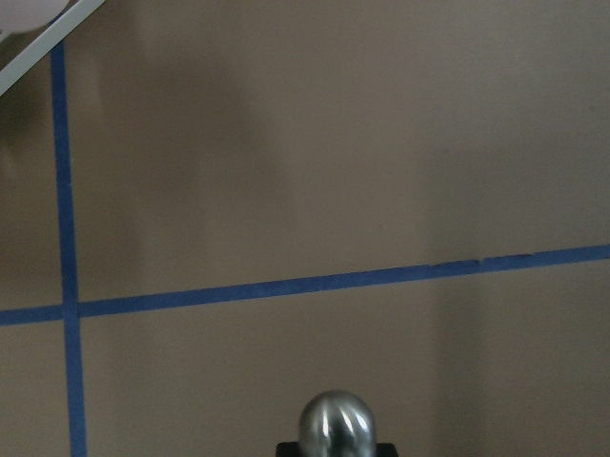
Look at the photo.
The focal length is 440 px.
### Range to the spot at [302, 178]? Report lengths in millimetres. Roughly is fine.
278 mm.

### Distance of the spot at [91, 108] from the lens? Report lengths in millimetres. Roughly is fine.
279 mm.

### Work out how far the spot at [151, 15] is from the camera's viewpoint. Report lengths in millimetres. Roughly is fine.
285 mm.

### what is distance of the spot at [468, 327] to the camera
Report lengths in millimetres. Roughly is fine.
271 mm.

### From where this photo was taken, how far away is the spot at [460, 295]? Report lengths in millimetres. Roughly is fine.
273 mm.

